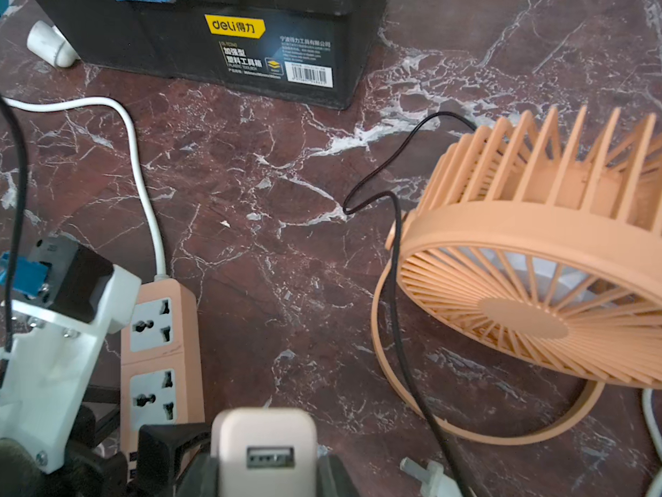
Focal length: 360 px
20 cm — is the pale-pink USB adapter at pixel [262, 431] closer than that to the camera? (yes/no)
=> yes
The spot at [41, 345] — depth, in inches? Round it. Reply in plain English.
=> In camera coordinates, the spot at [41, 345] has a depth of 6 in.
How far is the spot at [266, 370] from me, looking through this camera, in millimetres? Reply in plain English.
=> Along the camera's viewing axis, the spot at [266, 370] is 261 mm out.
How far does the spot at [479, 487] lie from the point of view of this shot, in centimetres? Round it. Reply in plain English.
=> Looking through the camera, the spot at [479, 487] is about 23 cm away.
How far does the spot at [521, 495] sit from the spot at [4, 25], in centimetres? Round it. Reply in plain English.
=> Going straight from the spot at [4, 25] to the spot at [521, 495] covers 75 cm.
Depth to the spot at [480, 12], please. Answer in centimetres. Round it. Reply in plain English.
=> Relative to the camera, the spot at [480, 12] sits at a depth of 38 cm.
